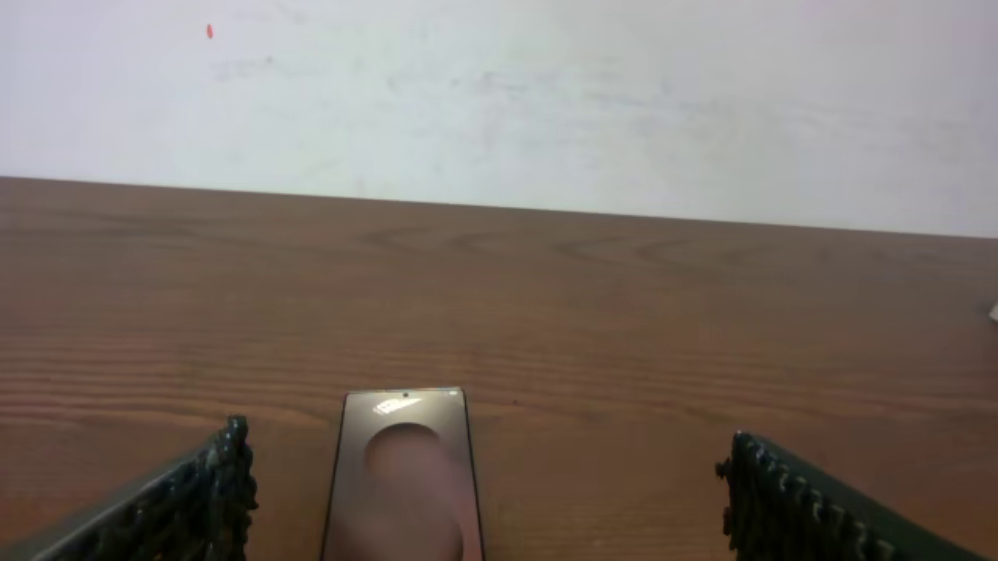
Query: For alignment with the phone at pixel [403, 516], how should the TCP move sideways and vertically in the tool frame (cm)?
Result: 5.1 cm left and 15.1 cm down in the tool frame.
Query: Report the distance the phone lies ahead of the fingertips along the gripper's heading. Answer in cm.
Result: Approx. 10.9 cm.
